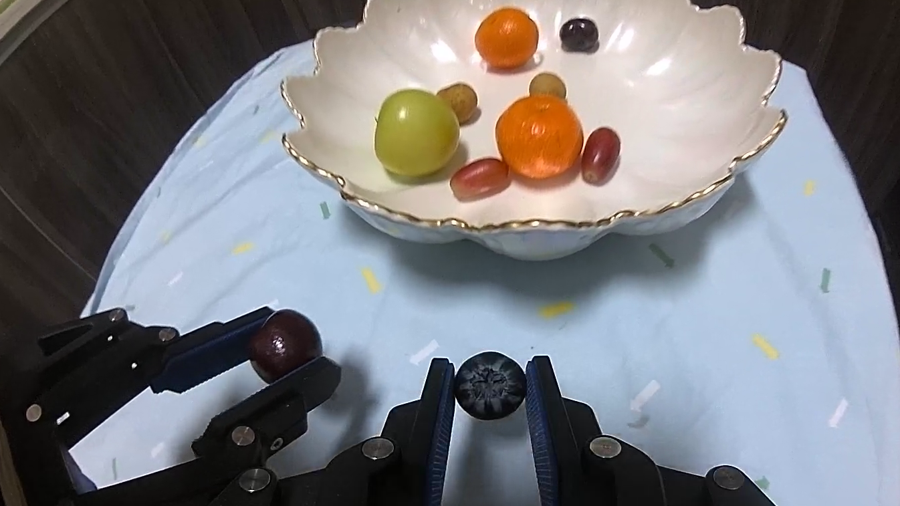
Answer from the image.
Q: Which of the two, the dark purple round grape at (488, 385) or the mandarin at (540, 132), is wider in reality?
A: the mandarin
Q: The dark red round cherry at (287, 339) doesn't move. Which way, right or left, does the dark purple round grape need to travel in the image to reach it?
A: left
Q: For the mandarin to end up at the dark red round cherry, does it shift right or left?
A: left
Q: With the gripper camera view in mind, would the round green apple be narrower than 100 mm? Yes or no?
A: yes
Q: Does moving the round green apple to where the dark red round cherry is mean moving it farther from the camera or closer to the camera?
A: closer
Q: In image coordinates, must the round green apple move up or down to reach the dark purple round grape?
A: down
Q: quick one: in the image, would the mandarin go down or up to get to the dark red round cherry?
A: down
